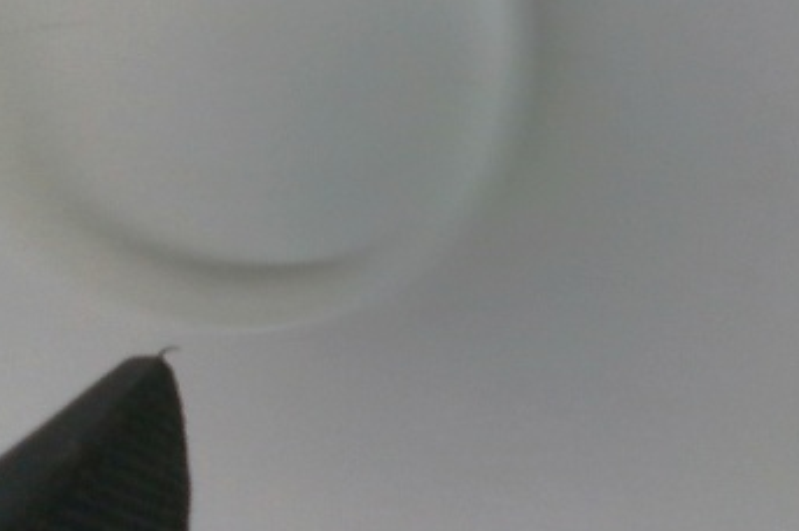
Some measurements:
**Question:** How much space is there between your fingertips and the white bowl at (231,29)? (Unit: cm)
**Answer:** 25.1 cm.

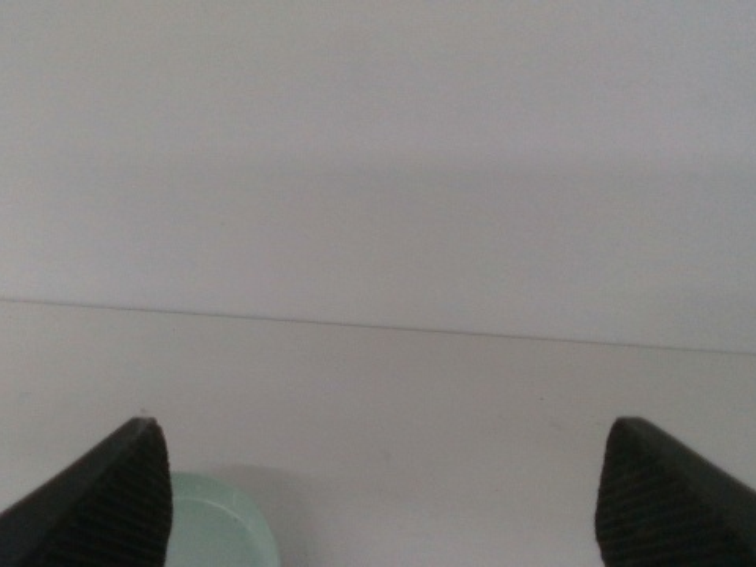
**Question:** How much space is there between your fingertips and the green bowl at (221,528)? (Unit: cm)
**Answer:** 41.9 cm.

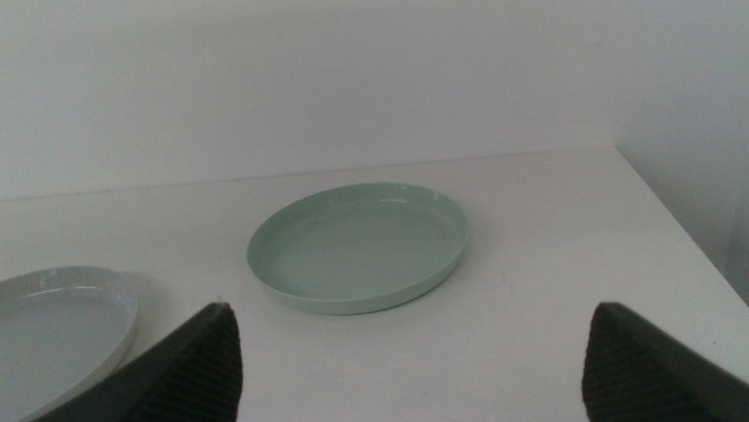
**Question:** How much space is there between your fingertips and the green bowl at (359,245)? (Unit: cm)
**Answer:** 37.0 cm.

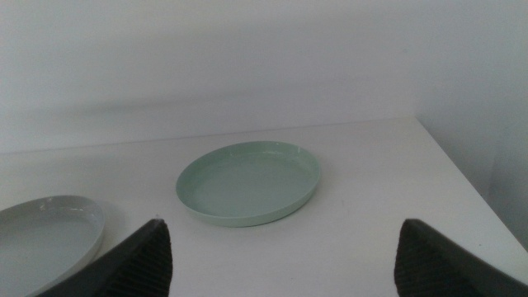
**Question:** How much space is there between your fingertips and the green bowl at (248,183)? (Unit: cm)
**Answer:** 36.6 cm.

